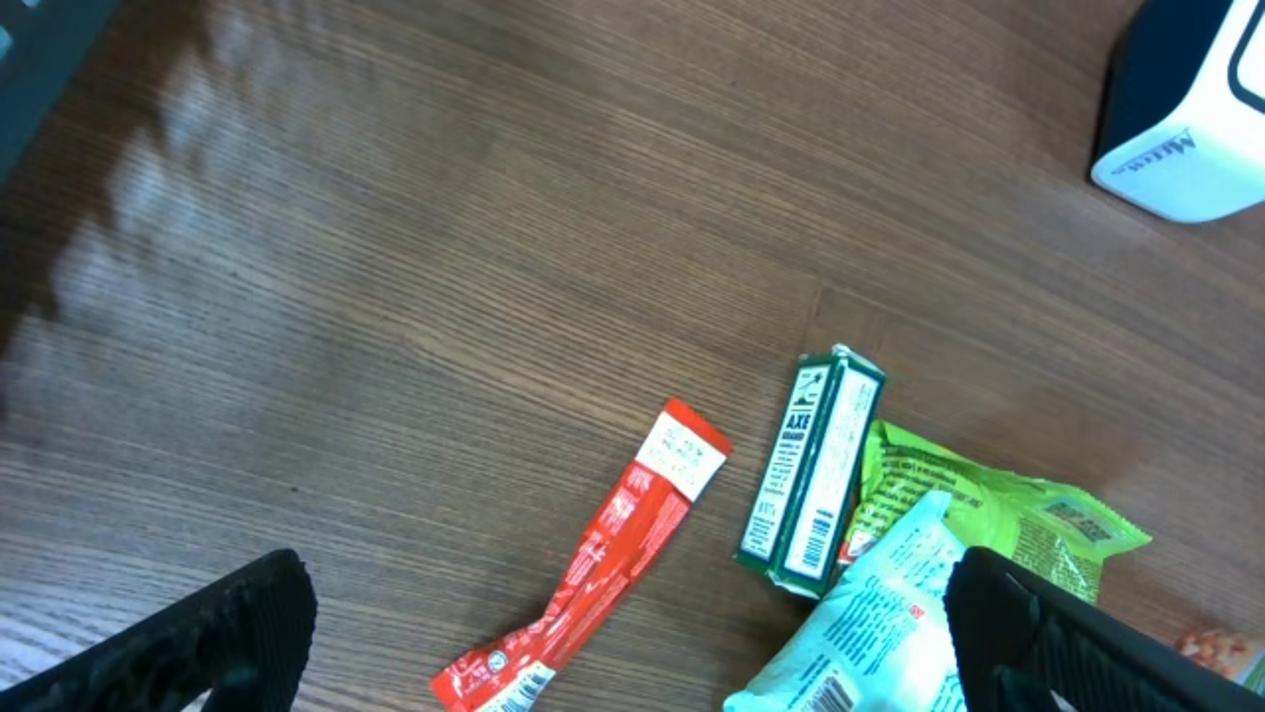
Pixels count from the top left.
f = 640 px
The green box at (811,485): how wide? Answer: My estimate is 36 mm.
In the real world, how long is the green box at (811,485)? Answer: Probably 98 mm.
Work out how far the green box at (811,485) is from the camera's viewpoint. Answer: The green box at (811,485) sits about 252 mm away.
